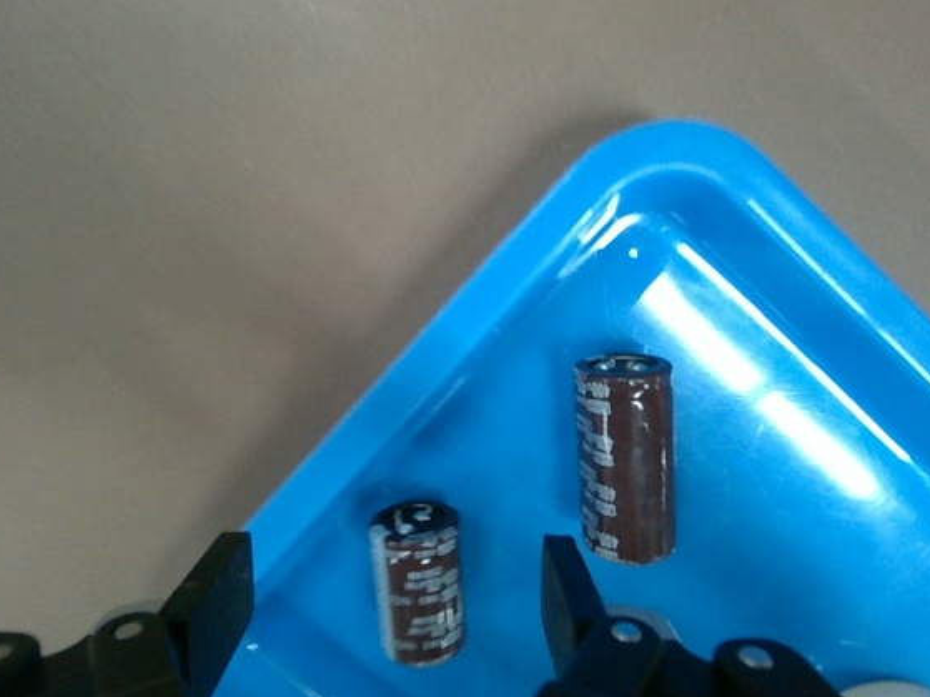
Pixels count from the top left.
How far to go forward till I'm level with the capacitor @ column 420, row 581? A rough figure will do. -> 0.03 metres
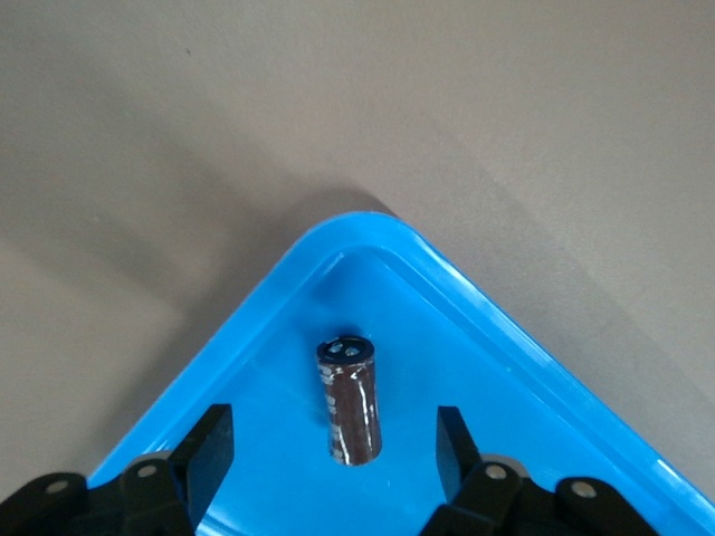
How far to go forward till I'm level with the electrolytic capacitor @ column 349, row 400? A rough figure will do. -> 0.04 metres
